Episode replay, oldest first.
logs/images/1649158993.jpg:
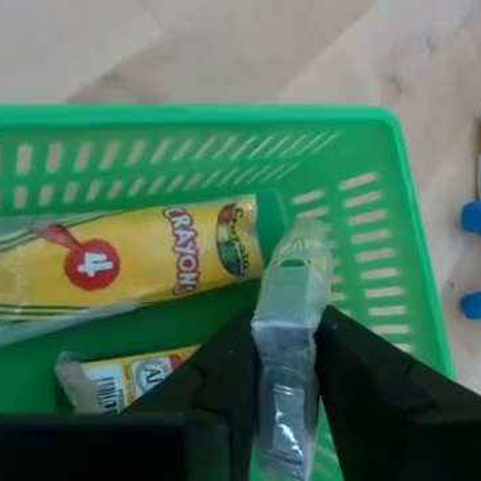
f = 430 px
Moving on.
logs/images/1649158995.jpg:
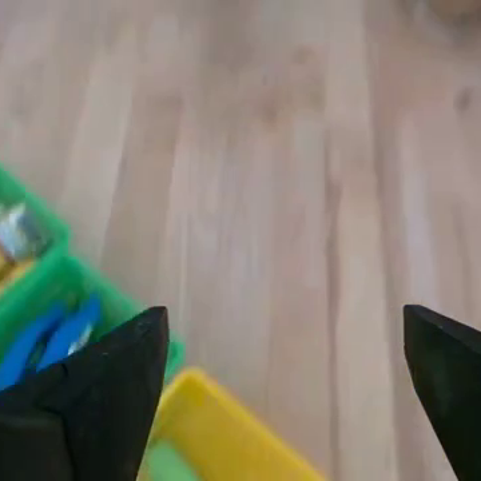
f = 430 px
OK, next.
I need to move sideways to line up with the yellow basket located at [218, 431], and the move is 27mm left.
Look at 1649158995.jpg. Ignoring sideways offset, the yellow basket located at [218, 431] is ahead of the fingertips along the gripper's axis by 135mm.
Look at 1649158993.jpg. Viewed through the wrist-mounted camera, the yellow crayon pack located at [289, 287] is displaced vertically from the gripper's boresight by 15mm up.
